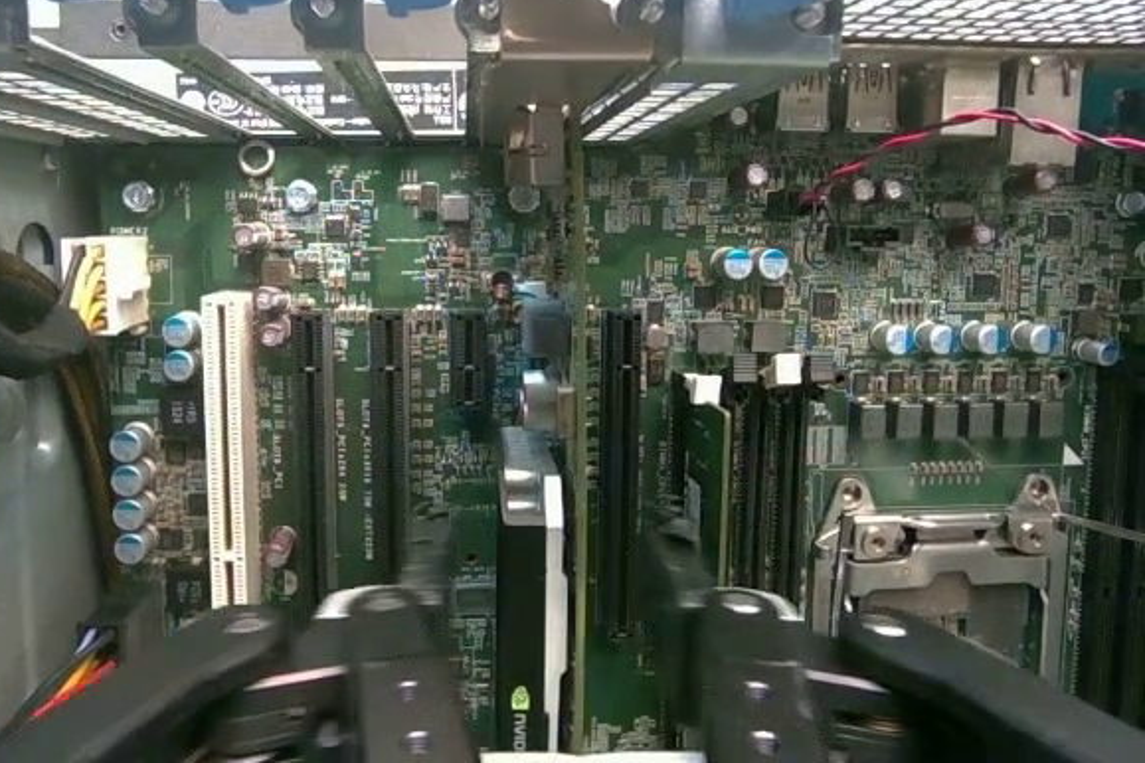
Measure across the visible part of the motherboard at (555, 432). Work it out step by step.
Physical size: about 27.2 cm
Edge pixels: (113, 475), (1095, 380)
Apparent size = sqrt((1095 - 113)^2 + (475 - 380)^2) = 987 px
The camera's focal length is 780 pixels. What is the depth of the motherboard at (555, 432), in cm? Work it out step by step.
Depth = focal length * physical size / apparent size = 780 * 27.2 / 987 = 21.5 cm
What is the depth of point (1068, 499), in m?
0.224
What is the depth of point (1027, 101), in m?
0.182
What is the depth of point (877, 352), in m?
0.216
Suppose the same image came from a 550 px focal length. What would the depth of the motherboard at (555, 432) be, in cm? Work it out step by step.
Depth = focal length * physical size / apparent size = 550 * 27.2 / 987 = 15.2 cm
